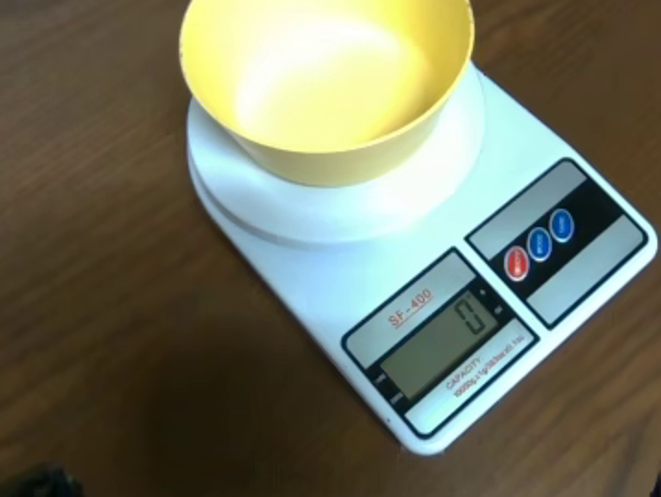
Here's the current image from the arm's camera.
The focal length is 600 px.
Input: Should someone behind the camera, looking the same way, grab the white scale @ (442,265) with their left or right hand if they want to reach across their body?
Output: left
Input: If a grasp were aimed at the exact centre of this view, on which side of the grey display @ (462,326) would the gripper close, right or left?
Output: left
